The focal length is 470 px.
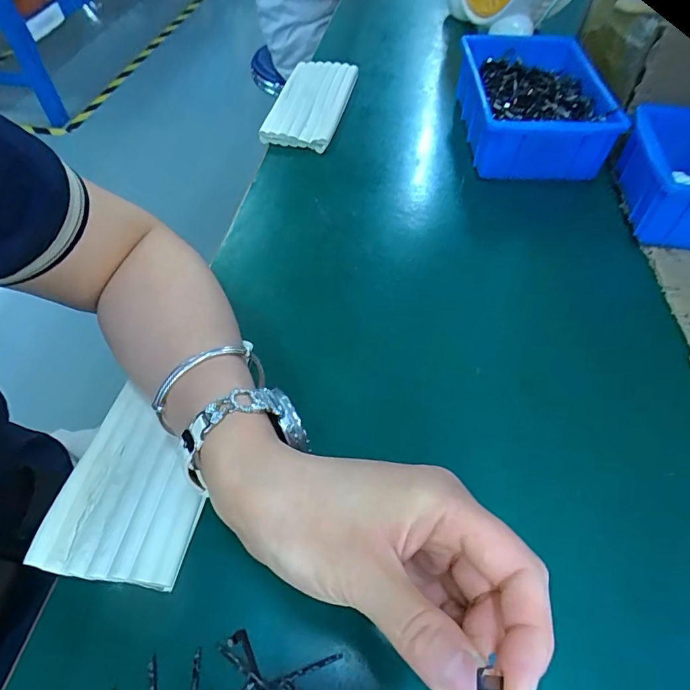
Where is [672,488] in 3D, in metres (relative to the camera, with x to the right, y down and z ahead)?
(0.208, 0.091, 0.299)

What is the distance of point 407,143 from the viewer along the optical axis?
52.0 cm

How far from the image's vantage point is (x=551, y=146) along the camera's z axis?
44.2cm

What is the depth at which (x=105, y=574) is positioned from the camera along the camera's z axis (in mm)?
245

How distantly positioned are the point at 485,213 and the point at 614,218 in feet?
0.402

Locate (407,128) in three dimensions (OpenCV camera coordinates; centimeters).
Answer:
(7.2, -25.0, 54.4)

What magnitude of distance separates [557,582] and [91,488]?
275 mm

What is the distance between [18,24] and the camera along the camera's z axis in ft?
6.420

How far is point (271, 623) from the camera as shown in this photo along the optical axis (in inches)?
9.74

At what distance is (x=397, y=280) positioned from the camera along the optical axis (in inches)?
15.93

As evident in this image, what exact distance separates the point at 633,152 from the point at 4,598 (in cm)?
59.9

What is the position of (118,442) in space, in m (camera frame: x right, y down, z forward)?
(-0.142, 0.061, 0.296)

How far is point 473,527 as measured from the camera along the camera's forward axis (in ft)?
0.552

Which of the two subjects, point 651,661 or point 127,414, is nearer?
point 651,661

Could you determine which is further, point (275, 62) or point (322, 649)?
point (275, 62)

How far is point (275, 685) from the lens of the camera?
22.9 centimetres

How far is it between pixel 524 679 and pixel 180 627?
18.0 cm

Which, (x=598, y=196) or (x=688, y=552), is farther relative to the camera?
(x=598, y=196)

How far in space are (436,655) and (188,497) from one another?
17.2 centimetres

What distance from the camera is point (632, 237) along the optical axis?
0.423 metres

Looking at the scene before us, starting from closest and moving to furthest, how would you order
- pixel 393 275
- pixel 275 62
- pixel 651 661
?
1. pixel 651 661
2. pixel 393 275
3. pixel 275 62

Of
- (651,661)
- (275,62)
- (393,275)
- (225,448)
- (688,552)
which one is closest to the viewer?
(225,448)

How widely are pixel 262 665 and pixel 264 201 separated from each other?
38.1 cm
